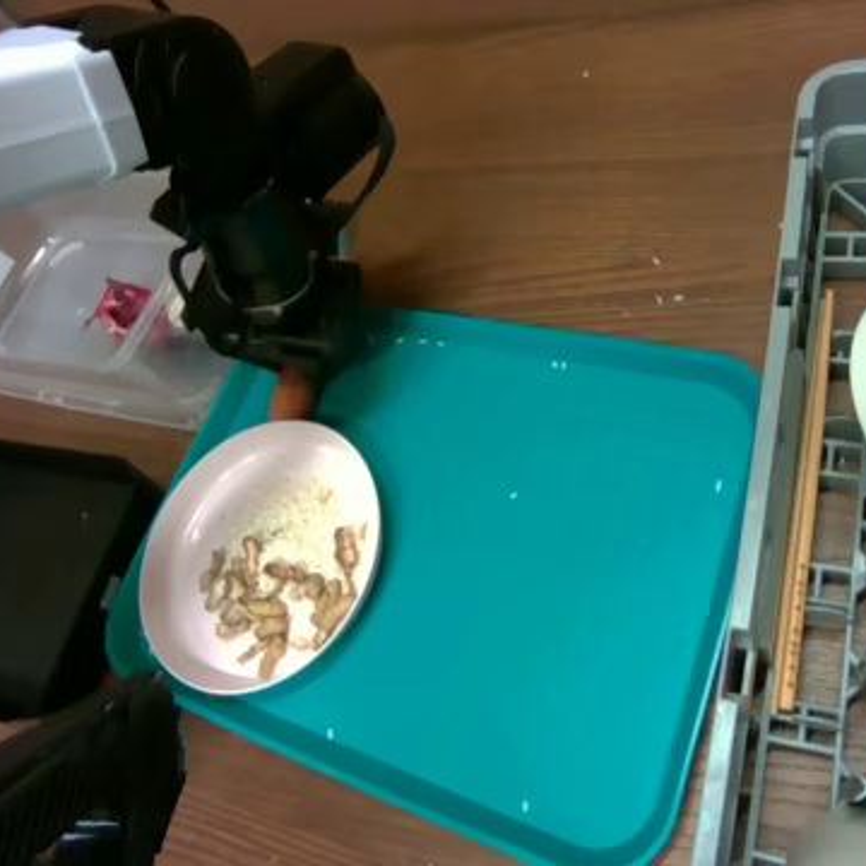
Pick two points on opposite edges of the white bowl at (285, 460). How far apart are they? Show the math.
Physical size ~ 18.6 cm
Opposite edges: (180, 680), (341, 437)
Apparent size = sqrt((341 - 180)**2 + (680 - 437)**2) = 291 px
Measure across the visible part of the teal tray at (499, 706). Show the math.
Physical size ~ 30.4 cm
Opposite edges: (404, 806), (604, 339)
Apparent size = sqrt((604 - 404)**2 + (806 - 339)**2) = 508 px
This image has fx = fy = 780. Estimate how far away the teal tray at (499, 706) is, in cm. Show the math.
Distance = focal length * physical size / apparent size = 780 * 30.4 / 508 = 46.7 cm
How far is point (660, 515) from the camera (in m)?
0.46
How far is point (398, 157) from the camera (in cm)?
67.7
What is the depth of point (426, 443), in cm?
53.6
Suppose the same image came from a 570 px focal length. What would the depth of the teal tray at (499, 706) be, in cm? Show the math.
Distance = focal length * physical size / apparent size = 570 * 30.4 / 508 = 34.1 cm
